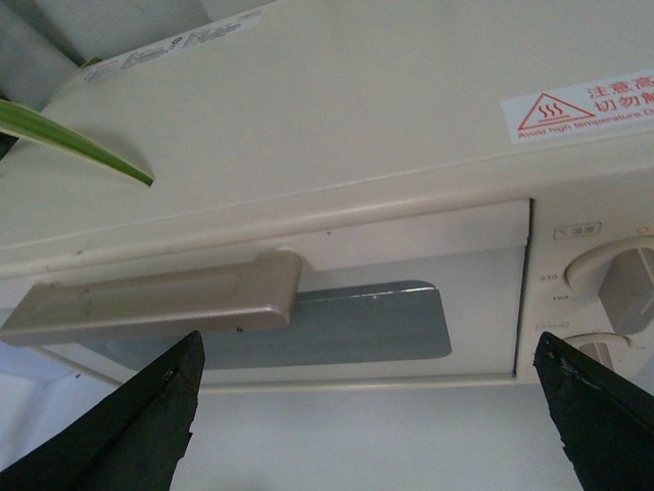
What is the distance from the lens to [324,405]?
0.305 meters

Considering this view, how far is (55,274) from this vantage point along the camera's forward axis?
0.566 feet

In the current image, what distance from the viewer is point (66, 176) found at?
207mm

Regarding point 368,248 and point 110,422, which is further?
point 368,248

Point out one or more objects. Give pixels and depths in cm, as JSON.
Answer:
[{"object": "knob", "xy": [623, 280], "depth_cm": 13.4}]

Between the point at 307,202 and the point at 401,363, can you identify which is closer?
the point at 307,202

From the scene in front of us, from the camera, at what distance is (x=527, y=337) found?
19.0 centimetres

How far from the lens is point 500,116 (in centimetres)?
13.3

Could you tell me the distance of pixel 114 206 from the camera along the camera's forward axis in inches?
6.87

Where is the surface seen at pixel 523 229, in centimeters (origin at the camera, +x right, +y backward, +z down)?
(6.2, -12.9, -0.7)

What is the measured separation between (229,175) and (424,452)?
218mm

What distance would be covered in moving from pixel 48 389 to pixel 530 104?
0.475m

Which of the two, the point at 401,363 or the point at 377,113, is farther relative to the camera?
the point at 401,363

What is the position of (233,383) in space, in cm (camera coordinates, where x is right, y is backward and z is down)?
(-6.8, -29.2, 9.5)

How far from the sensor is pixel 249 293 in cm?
13.8

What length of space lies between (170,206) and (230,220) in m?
0.033

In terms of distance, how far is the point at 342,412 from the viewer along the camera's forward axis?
29.7cm

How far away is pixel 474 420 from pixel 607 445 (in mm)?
208
